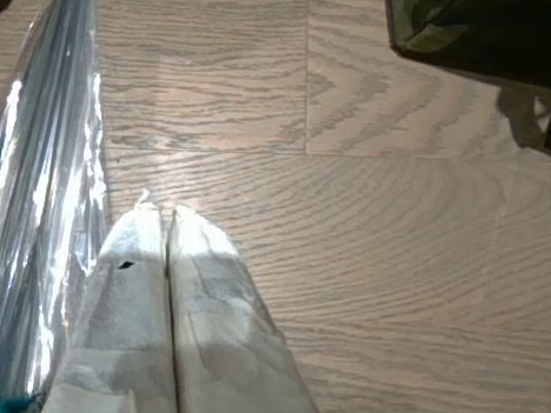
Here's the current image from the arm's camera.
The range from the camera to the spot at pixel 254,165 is sixty-three centimetres.
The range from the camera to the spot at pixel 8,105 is sixty centimetres.
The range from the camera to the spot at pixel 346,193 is sixty-five centimetres.
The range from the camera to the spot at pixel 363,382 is sixty-three centimetres.
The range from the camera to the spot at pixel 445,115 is sixty-seven centimetres.
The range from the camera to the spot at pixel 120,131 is sixty-two centimetres.
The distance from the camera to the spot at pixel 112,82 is sixty-two centimetres.
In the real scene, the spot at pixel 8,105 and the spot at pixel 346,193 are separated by twenty-eight centimetres, point to point.
